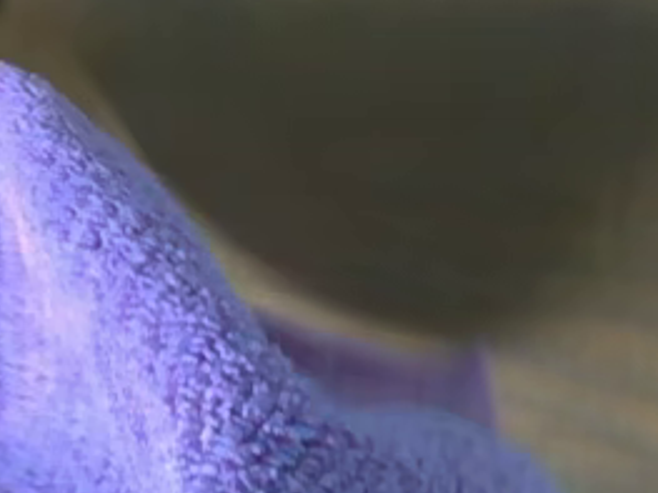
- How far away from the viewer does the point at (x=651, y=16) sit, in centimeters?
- 33.7 centimeters
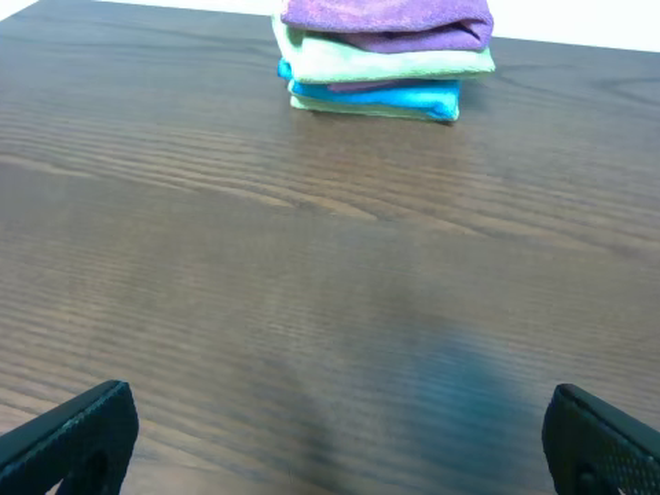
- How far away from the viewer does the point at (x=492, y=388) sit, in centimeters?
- 23.2 centimeters
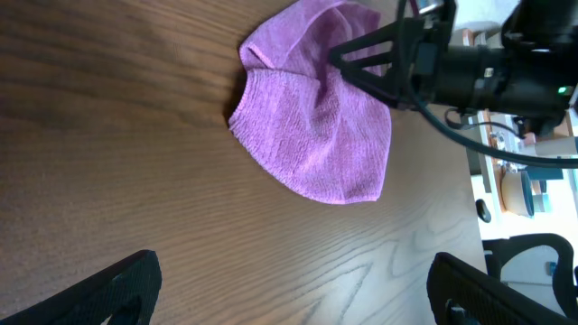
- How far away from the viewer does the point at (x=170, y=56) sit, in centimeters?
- 21.5 centimeters
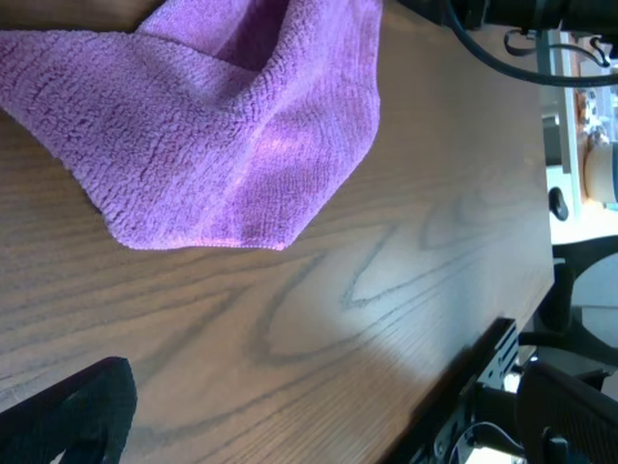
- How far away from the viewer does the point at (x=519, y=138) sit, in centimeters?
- 72.5 centimeters
